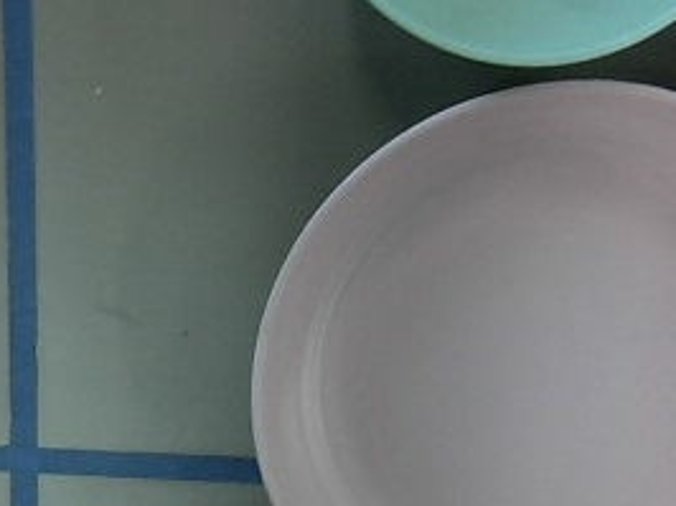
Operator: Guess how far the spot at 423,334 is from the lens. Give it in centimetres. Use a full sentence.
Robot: The estimated depth of the spot at 423,334 from the camera is 40.7 centimeters.
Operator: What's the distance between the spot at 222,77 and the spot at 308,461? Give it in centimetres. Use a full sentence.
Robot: The distance separating the spot at 222,77 and the spot at 308,461 is roughly 13.3 centimeters.
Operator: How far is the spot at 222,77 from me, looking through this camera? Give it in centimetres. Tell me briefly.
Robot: The scene depth at the spot at 222,77 is 40.2 centimeters.
